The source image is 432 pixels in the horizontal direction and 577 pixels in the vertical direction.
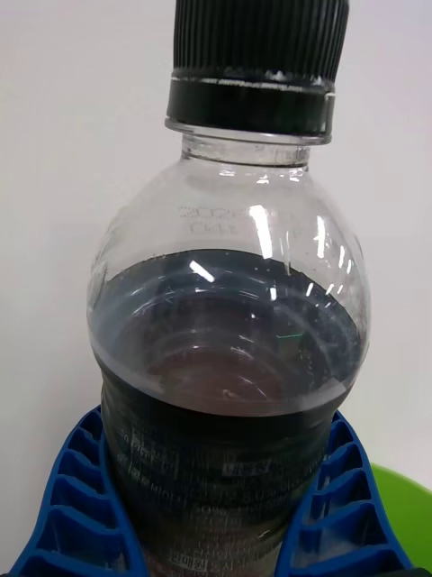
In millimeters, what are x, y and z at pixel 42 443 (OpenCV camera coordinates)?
(-101, 90, 207)

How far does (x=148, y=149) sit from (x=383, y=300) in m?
0.275

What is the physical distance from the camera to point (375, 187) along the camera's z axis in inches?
12.36

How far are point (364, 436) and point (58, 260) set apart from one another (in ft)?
1.252

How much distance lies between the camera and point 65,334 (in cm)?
20.5

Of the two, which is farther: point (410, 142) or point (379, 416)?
point (379, 416)

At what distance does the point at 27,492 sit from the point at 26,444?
30mm

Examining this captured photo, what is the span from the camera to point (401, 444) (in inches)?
17.87

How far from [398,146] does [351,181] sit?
6.9 centimetres

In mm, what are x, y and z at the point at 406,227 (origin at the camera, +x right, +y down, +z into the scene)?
(191, -62, 350)

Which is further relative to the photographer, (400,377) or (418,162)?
(400,377)

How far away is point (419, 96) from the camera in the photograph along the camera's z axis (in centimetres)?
32.1

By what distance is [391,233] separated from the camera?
1.115 ft

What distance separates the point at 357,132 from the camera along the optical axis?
0.289 meters

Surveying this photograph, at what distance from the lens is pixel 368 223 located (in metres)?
0.319

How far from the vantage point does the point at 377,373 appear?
38.7 centimetres

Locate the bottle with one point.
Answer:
(229, 352)
